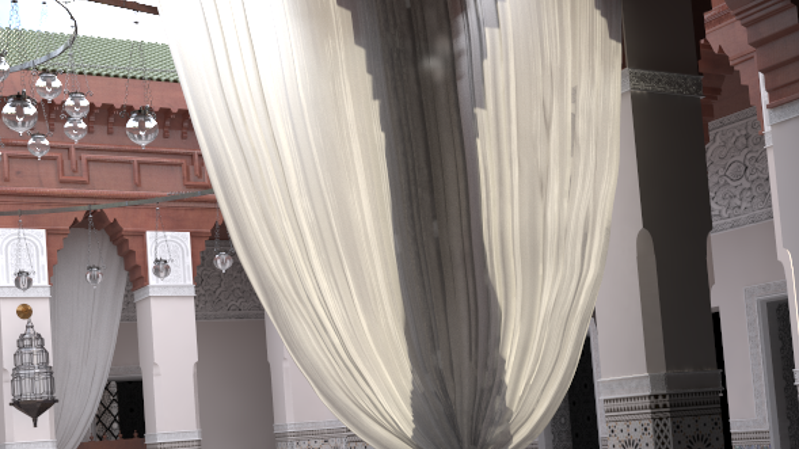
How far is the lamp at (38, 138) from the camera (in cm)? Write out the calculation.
Opposite edges: (42, 68), (36, 159)
Physical size ≈ 33.8 cm
Size in the image = sqrt((42 - 36)^2 + (159 - 68)^2) = 91 px
Focal length ≈ 1200 px
Distance = focal length * physical size / size in the image = 1200 * 33.8 / 91 = 445.7 cm
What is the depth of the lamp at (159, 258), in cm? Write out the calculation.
Opposite edges: (158, 203), (157, 278)
Physical size ≈ 32.8 cm
Size in the image = sqrt((158 - 157)^2 + (278 - 203)^2) = 75 px
Distance = focal length * physical size / size in the image = 1200 * 32.8 / 75 = 524.8 cm
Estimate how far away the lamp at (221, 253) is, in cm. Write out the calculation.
Opposite edges: (216, 212), (229, 267)
Physical size ≈ 24.4 cm
Size in the image = sqrt((229 - 216)^2 + (267 - 212)^2) = 57 px
Distance = focal length * physical size / size in the image = 1200 * 24.4 / 57 = 513.7 cm
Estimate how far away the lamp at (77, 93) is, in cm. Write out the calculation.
Opposite edges: (76, 33), (68, 117)
Physical size ≈ 27.8 cm
Size in the image = sqrt((76 - 68)^2 + (117 - 33)^2) = 84 px
Distance = focal length * physical size / size in the image = 1200 * 27.8 / 84 = 397.1 cm
